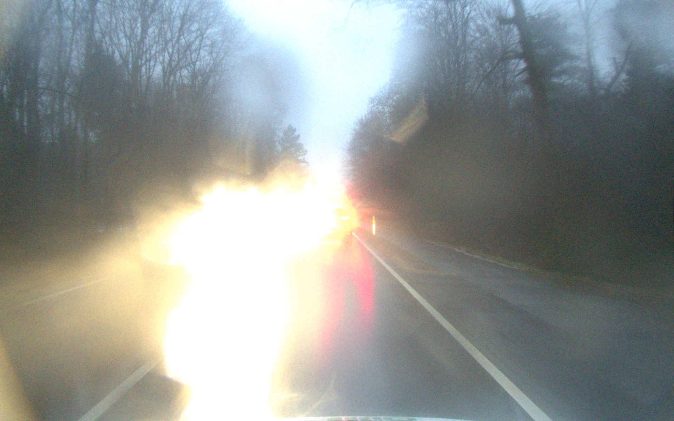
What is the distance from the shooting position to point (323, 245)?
2147 centimetres

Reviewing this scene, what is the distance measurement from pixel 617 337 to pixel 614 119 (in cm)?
1304

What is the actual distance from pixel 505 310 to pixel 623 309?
205 cm

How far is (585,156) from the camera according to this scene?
22.2 meters

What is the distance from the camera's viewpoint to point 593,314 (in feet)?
27.7

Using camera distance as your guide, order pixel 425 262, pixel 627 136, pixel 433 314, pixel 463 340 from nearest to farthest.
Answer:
pixel 463 340, pixel 433 314, pixel 425 262, pixel 627 136

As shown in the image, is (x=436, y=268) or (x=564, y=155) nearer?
(x=436, y=268)

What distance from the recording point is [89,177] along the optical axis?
31.3m

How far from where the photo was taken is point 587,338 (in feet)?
22.8

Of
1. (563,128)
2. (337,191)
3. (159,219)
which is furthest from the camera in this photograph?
(159,219)

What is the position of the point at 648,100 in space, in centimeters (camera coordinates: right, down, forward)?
(943, -314, 1749)

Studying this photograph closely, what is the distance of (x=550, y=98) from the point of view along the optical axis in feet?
76.4

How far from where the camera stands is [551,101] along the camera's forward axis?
74.2ft

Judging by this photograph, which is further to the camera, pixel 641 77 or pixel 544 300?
pixel 641 77

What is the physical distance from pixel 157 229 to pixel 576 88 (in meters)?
30.5

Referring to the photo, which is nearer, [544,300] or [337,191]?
[544,300]

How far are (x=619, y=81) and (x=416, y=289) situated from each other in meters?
12.1

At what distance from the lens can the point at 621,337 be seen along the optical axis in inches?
282

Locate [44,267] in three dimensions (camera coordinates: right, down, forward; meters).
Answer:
(-10.18, 1.98, 19.36)

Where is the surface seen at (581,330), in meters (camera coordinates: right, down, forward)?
(3.13, 1.54, 7.44)

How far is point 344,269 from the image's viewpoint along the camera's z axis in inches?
843

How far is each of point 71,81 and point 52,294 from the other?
19.6 metres

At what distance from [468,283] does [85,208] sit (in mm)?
24805
